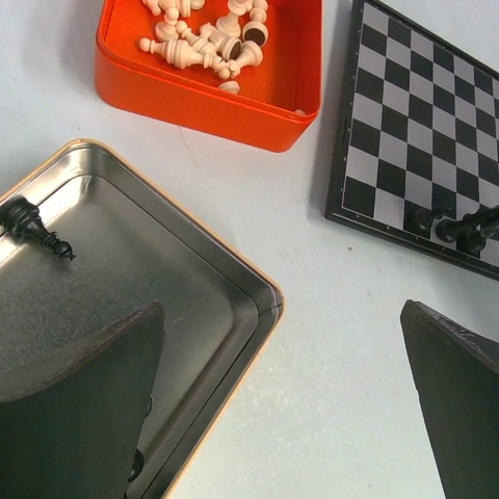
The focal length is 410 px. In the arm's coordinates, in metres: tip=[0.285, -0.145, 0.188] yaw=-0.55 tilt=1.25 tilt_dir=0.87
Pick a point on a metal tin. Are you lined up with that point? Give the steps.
Metal tin: pixel (143, 252)
Spot straight below the gripper: (188, 347)
Error right in the picture ~ -0.039 m
Error up in the picture ~ 0.069 m
Picture right, in the arm's axes = (cos(yaw), sin(yaw)) = (cos(-0.55), sin(-0.55)) = (0.853, -0.523)
Picture up, in the arm's axes = (-sin(yaw), cos(yaw)) = (0.523, 0.853)
Move = error right * picture right + error up * picture up = -0.039 * (0.853, -0.523) + 0.069 * (0.523, 0.853) = (0.003, 0.079) m
New position = tip + move = (0.285, -0.145) + (0.003, 0.079) = (0.288, -0.066) m
Length of the move = sqrt(0.003**2 + 0.079**2) = 0.079 m
Lined up (within 0.02 m)? 0.079 >= 0.02, so no
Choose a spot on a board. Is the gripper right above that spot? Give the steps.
Board: pixel (437, 132)
Spot straight below the gripper: (188, 347)
Error right in the picture ~ 0.264 m
Error up in the picture ~ 0.254 m
Picture right, in the arm's axes = (cos(yaw), sin(yaw)) = (cos(-0.55), sin(-0.55)) = (0.853, -0.523)
Picture up, in the arm's axes = (-sin(yaw), cos(yaw)) = (0.523, 0.853)
Move = error right * picture right + error up * picture up = 0.264 * (0.853, -0.523) + 0.254 * (0.523, 0.853) = (0.358, 0.079) m
New position = tip + move = (0.285, -0.145) + (0.358, 0.079) = (0.643, -0.066) m
Length of the move = sqrt(0.358**2 + 0.079**2) = 0.367 m
Lined up (within 0.02 m)? 0.367 >= 0.02, so no
